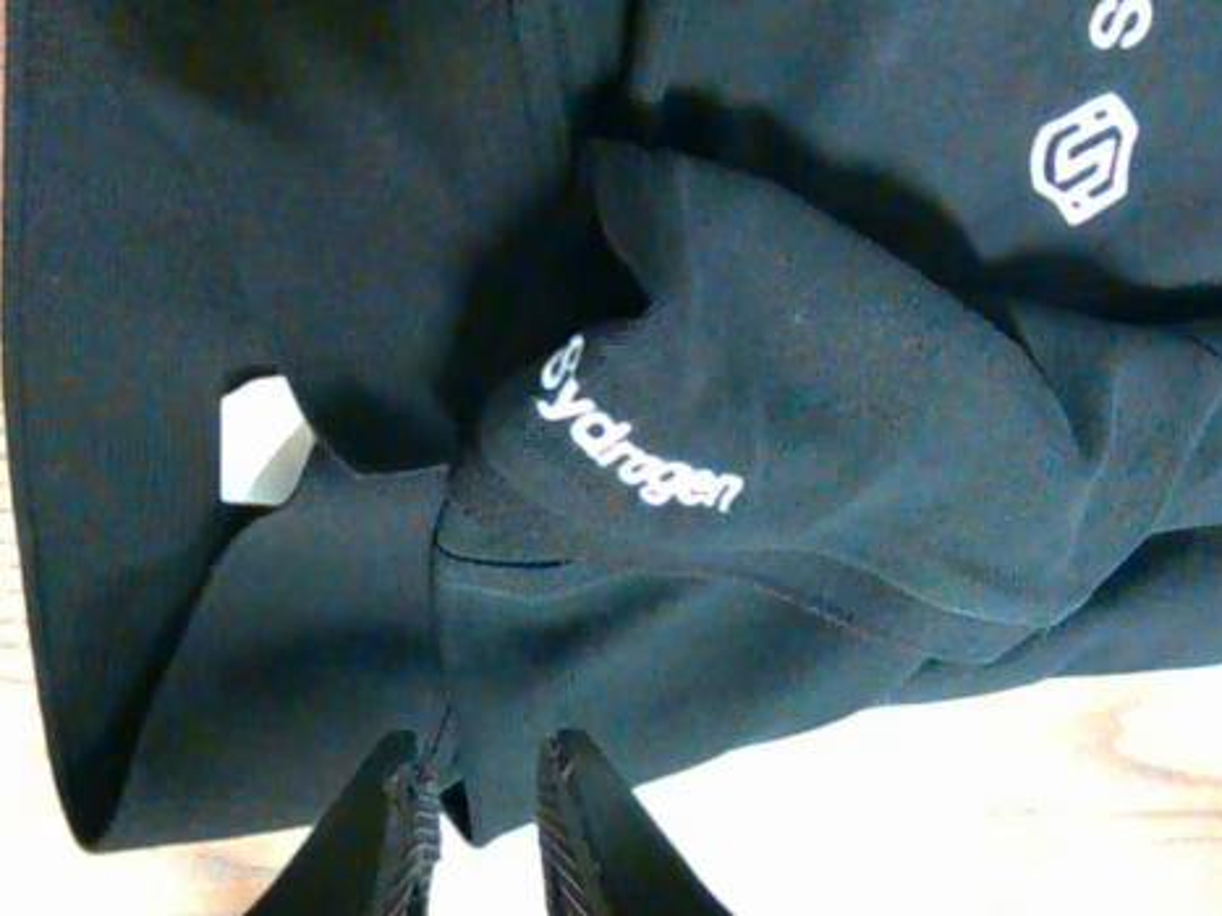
- If someone who confuses left with right were asked to point at the object on the left here, which would they point at, the white tag @ <262, 422> or the logo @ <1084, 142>?
A) the white tag
B) the logo
- B
- Supposing the image were spun a quarter turn twice, would the white tag @ <262, 422> lie to the left or right of the logo?
A) right
B) left
- A
